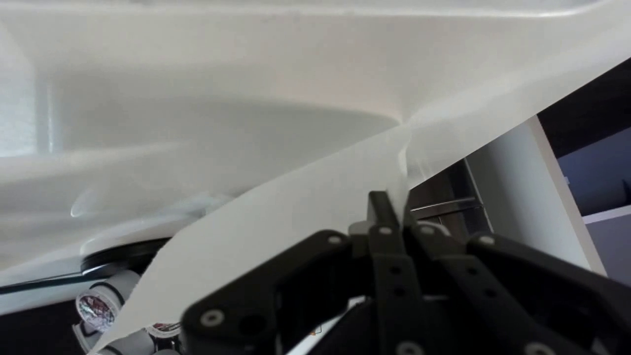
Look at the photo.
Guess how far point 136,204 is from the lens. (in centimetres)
25.2 cm
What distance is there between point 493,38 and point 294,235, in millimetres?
131 mm
